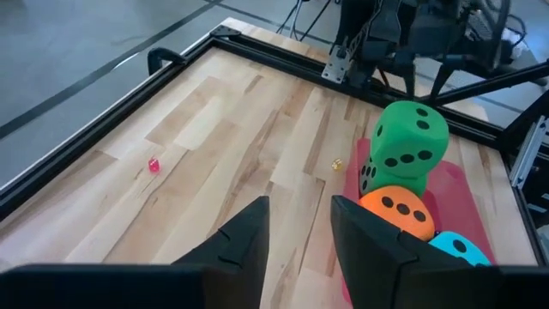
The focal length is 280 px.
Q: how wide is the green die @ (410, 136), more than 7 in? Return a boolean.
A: False
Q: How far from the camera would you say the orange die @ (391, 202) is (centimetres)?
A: ~36.4 cm
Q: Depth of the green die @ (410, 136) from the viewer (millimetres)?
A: ~337 mm
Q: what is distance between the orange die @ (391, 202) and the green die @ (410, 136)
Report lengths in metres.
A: ~0.089 m
